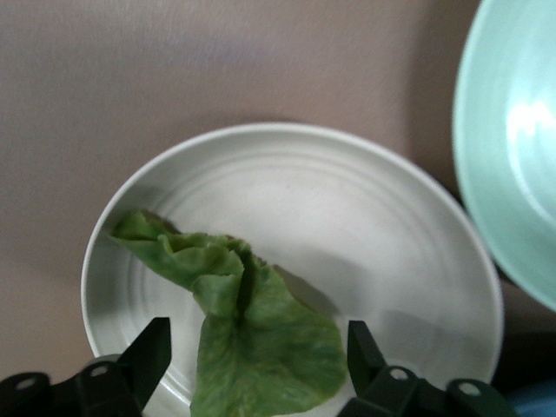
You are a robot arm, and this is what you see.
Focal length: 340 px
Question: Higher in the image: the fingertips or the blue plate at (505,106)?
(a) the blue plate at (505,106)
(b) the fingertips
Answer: a

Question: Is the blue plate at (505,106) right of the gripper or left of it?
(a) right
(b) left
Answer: a

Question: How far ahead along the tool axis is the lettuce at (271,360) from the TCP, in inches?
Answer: 0.3 in

